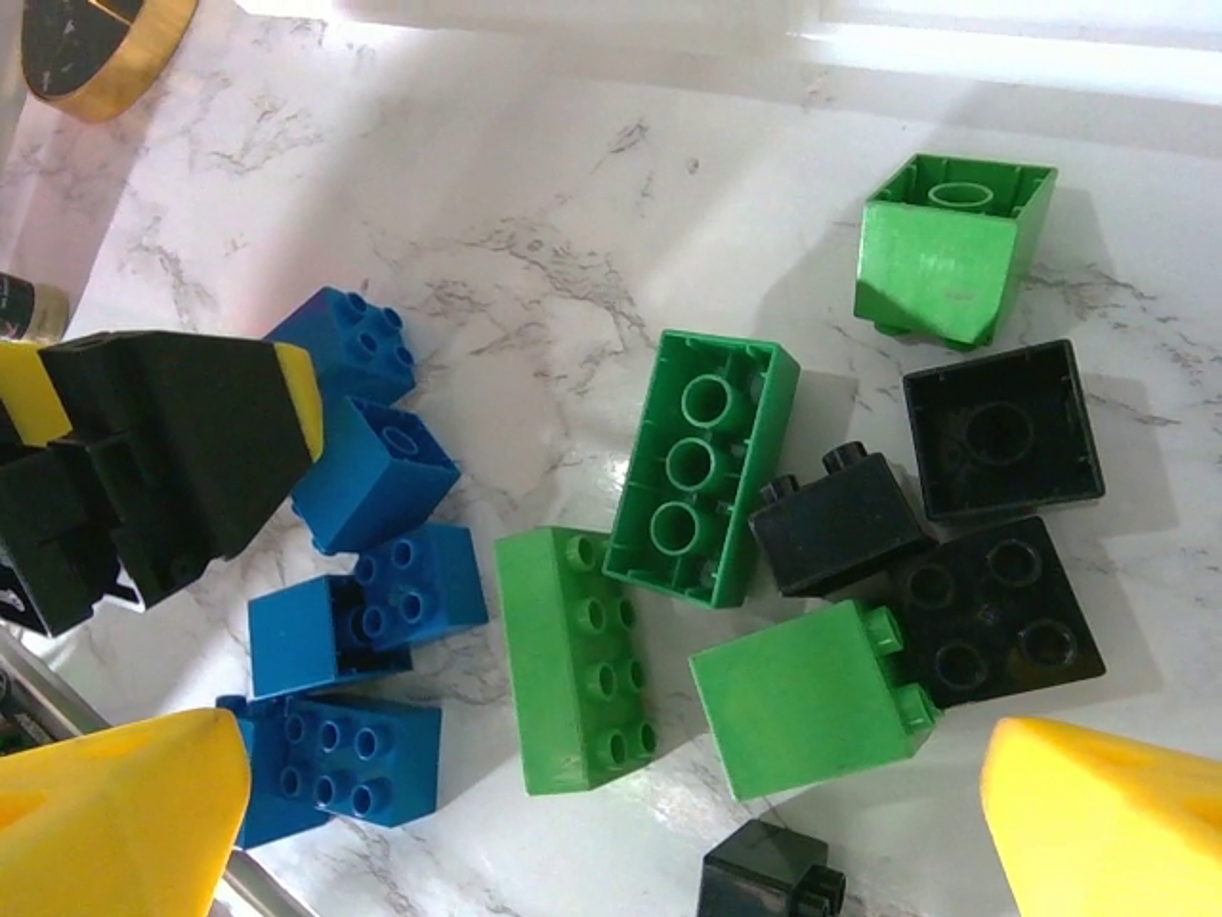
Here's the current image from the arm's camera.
Would a hand coming straight in from the right edge of the frame pass the black bricks at (991, 612)'s horizontal position before reaching the green bricks at (703, 465)'s?
(1) no
(2) yes
=> 2
Which has fewer pixel columns between it and the image's left edge: the green bricks at (703, 465) or the black bricks at (991, 612)?
(1) the green bricks
(2) the black bricks
=> 1
